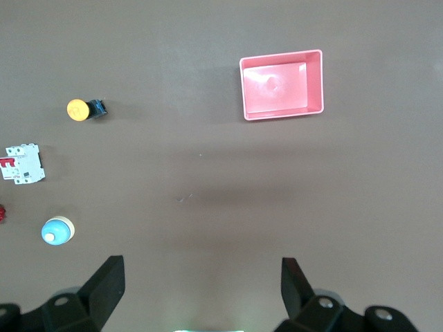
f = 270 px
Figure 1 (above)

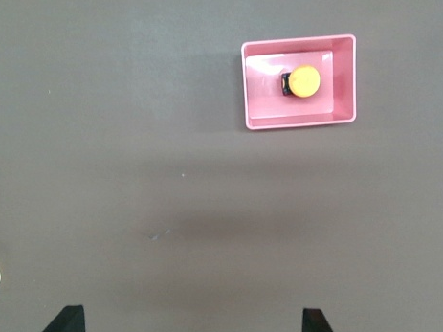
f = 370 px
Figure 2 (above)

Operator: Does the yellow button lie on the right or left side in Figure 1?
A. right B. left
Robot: B
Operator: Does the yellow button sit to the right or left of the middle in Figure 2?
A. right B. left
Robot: A
